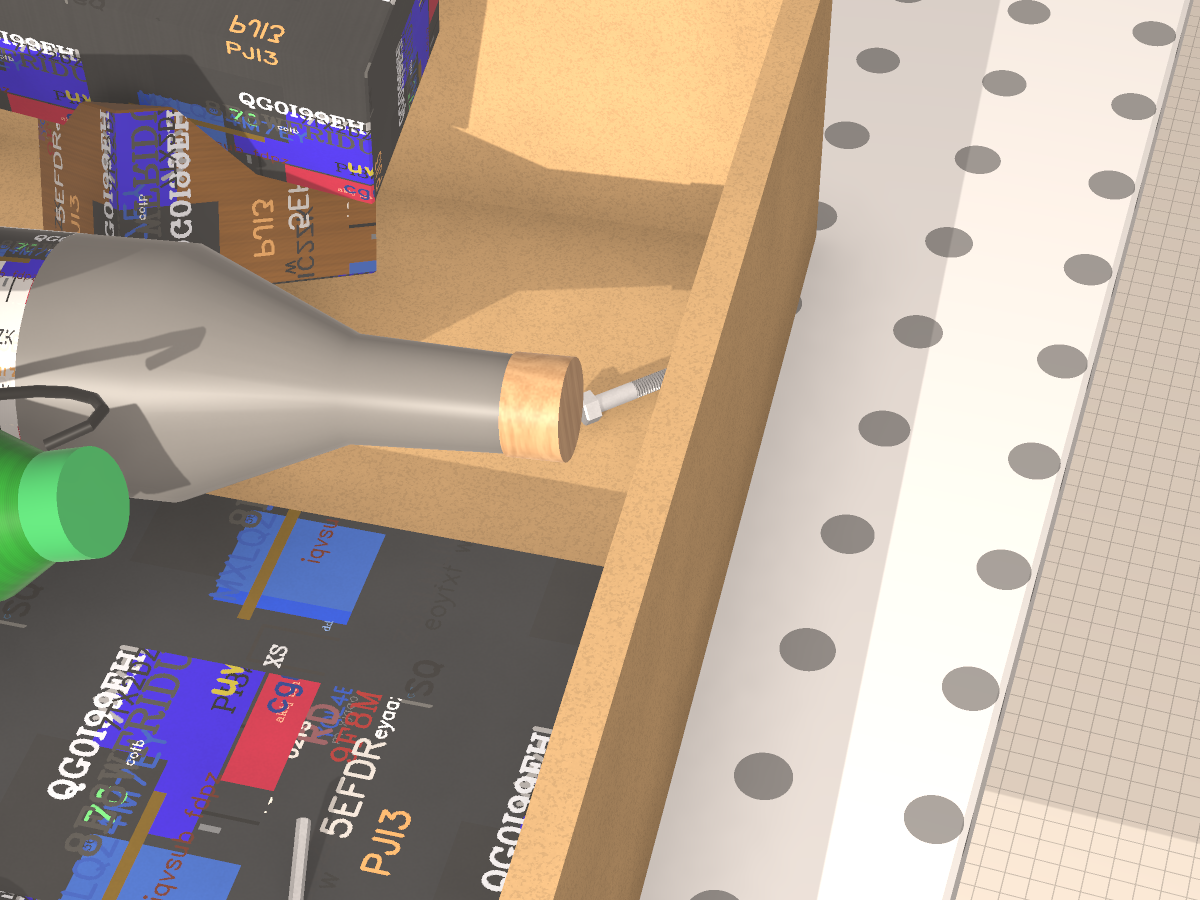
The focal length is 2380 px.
As for point (646, 221) and the bottle at (243, 369), the farther away is point (646, 221).
From where the picture was taken, the bolt at (619, 396) is about 769 mm away.
Along the camera's viewing axis, point (288, 235) is 764 mm out.
The distance from the camera to point (301, 587) comes out to 692 mm.
